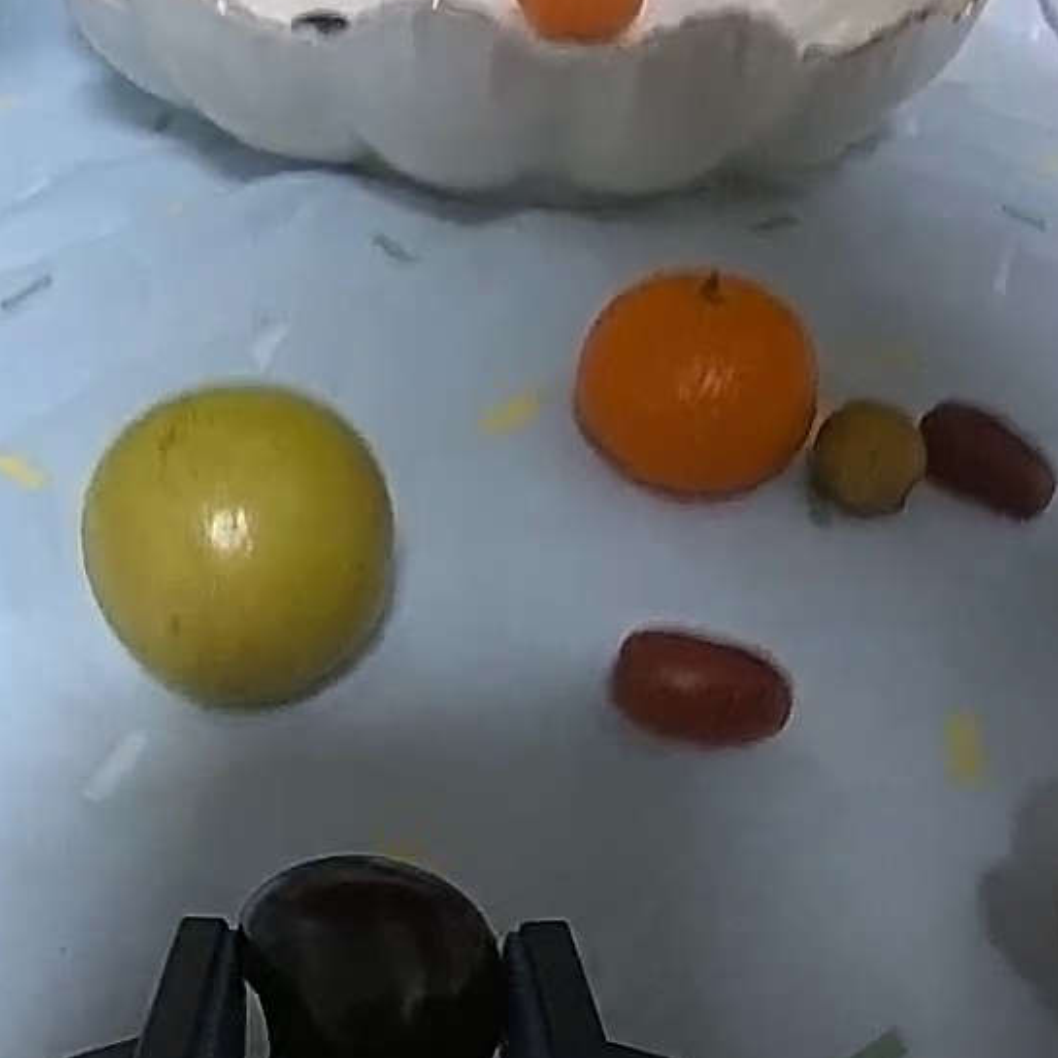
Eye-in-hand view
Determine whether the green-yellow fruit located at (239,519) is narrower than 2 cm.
No.

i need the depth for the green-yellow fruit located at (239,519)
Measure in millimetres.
Roughly 164 mm.

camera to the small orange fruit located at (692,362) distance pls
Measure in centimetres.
Roughly 20.5 cm.

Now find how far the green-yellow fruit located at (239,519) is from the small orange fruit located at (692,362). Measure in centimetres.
Roughly 9.3 cm.

